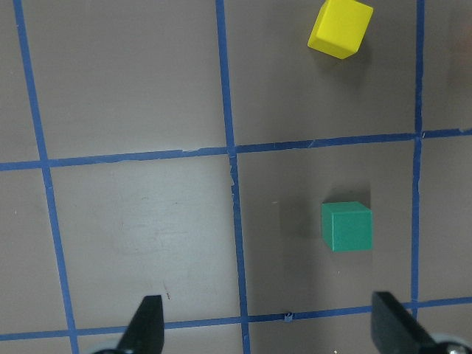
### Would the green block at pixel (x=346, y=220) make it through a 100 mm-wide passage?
yep

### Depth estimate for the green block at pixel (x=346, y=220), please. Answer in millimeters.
410 mm

